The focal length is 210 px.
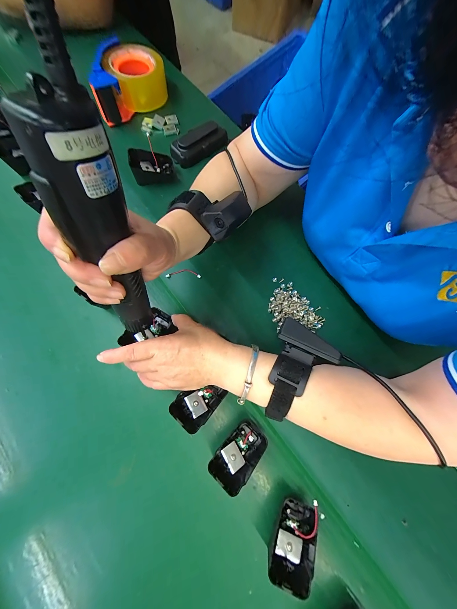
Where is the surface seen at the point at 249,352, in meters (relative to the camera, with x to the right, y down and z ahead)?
(0.023, 0.053, 0.234)

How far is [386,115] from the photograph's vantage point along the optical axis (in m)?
0.168

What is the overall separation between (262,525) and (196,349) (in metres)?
0.228

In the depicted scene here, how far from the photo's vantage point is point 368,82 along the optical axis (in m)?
0.167

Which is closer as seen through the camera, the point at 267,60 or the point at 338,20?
the point at 338,20

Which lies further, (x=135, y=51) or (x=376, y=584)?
(x=135, y=51)

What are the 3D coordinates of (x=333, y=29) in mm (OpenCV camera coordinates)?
(83, -218, 170)

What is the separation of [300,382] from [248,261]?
0.203 m

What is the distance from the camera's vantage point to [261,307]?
0.322 m

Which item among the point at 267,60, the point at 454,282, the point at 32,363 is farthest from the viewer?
the point at 267,60

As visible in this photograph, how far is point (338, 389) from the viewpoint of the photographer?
20.0cm

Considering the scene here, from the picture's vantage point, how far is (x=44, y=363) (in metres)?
0.293

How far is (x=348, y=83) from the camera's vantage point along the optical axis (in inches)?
6.90

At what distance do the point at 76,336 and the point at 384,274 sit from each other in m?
0.396

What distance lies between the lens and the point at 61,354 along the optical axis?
0.964 ft

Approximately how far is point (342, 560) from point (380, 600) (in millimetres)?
51

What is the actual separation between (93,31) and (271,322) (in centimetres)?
72.2

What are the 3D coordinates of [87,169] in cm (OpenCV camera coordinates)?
(-6.9, -6.6, 10.5)

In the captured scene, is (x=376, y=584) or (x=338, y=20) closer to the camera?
(x=338, y=20)

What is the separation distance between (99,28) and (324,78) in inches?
23.59

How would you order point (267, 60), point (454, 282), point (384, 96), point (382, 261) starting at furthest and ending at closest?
1. point (267, 60)
2. point (382, 261)
3. point (454, 282)
4. point (384, 96)

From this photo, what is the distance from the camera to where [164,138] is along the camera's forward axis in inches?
15.79

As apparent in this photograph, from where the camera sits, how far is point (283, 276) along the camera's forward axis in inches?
13.14
